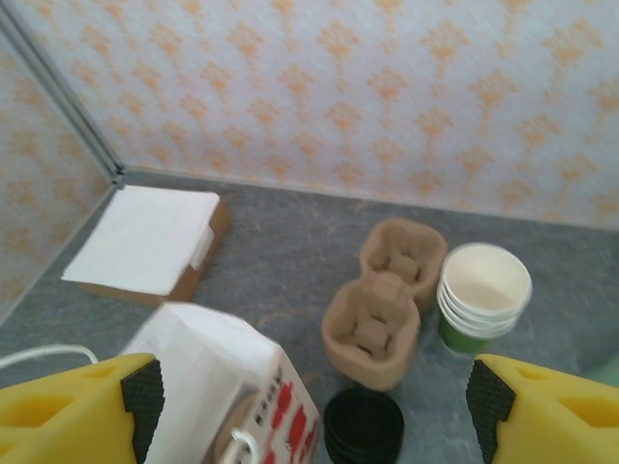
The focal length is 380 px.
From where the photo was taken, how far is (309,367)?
53.1cm

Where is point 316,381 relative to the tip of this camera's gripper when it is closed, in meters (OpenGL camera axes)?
(0.004, -0.174, -0.424)

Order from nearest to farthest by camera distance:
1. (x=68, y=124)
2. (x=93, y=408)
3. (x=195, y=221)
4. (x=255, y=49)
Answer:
(x=93, y=408) < (x=255, y=49) < (x=195, y=221) < (x=68, y=124)

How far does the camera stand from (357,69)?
54.8cm

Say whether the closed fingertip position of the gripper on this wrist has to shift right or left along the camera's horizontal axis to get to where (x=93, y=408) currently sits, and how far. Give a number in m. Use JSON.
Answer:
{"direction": "left", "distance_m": 0.040}

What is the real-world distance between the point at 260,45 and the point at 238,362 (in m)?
0.451

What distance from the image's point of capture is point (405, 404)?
484mm

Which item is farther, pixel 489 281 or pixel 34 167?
pixel 34 167

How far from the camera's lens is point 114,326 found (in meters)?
0.615

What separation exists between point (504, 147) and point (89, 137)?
825 mm

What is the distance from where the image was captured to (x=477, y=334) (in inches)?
16.55

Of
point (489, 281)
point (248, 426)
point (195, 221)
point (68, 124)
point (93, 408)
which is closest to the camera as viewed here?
point (93, 408)

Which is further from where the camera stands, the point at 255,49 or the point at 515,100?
the point at 255,49

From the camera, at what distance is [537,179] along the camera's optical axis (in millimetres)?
600

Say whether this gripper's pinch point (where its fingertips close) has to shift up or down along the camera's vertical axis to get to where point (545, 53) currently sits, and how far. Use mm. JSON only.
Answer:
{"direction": "up", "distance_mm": 251}

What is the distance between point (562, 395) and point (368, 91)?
55.6 cm

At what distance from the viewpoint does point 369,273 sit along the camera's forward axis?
49.2cm

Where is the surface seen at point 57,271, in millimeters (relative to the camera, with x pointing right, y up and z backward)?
(-482, -80, -706)

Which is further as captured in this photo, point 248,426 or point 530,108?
point 530,108

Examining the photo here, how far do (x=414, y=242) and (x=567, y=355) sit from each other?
247mm

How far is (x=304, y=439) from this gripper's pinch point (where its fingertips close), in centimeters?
35.2

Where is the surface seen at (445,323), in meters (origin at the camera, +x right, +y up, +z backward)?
(0.161, -0.115, -0.459)

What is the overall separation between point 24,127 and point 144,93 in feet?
0.781

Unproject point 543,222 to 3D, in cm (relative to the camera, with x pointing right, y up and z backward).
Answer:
(38.5, 1.0, -62.9)

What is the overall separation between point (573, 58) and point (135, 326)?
72.3cm

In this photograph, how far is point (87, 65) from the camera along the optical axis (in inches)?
27.51

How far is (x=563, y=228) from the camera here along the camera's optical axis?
2.025ft
